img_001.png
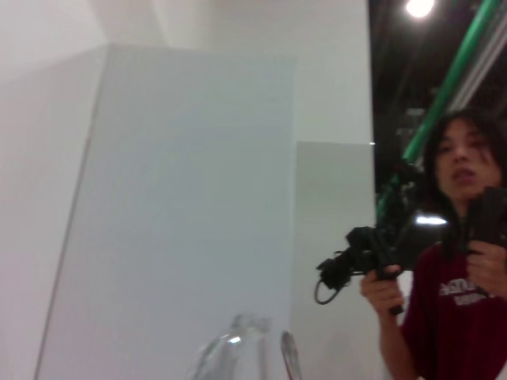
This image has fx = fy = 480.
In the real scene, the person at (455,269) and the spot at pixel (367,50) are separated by 1304 mm, point to point.
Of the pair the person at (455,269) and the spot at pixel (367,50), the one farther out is the spot at pixel (367,50).
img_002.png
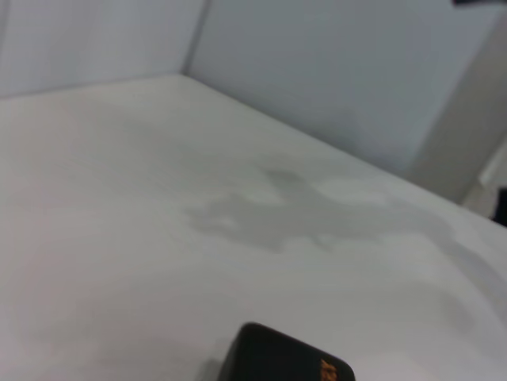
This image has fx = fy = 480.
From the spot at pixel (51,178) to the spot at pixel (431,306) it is 323 mm.
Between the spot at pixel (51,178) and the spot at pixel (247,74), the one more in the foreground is the spot at pixel (51,178).
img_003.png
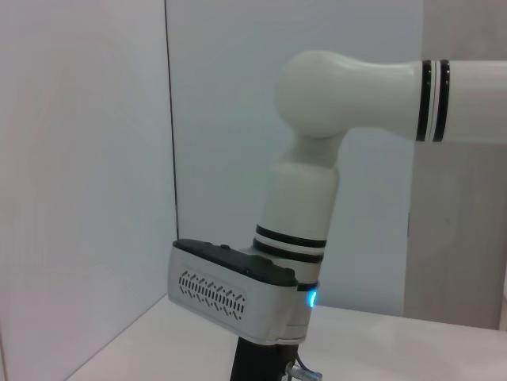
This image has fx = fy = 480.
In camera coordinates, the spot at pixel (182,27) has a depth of 775 mm.
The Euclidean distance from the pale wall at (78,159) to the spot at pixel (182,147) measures 247 mm.
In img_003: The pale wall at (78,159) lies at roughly 600 mm from the camera.
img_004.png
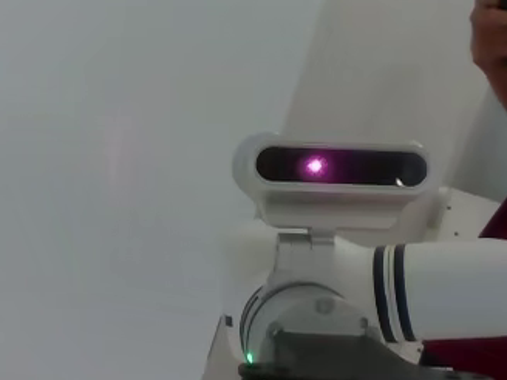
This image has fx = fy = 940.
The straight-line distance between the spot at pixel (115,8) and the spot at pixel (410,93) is 1054 mm.
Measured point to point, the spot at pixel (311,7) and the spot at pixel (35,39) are 258 mm apart.
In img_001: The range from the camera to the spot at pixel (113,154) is 899 mm.
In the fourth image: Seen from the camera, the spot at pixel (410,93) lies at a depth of 1825 mm.
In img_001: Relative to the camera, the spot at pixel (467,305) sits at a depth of 1075 mm.
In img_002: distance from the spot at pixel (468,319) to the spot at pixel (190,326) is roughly 261 mm
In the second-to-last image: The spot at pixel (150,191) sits 768 mm from the camera.
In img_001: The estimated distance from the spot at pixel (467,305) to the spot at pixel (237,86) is 694 mm.
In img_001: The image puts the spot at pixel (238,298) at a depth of 794 mm.
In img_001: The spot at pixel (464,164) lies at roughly 1116 mm from the camera.
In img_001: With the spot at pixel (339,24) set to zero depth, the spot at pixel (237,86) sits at -1250 mm.
